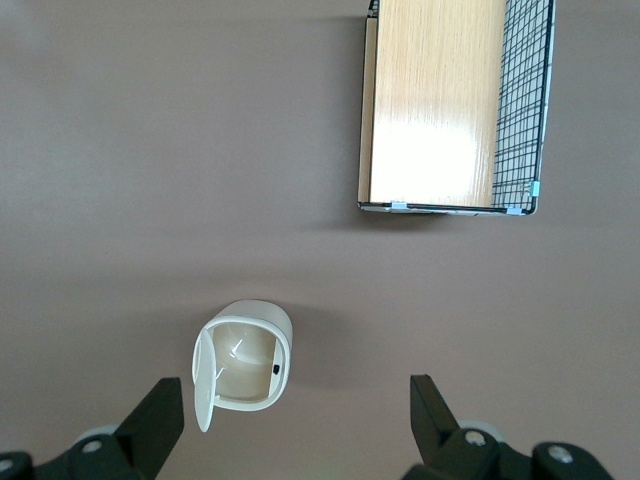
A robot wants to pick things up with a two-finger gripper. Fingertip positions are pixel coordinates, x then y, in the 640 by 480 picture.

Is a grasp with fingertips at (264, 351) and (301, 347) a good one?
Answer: Yes

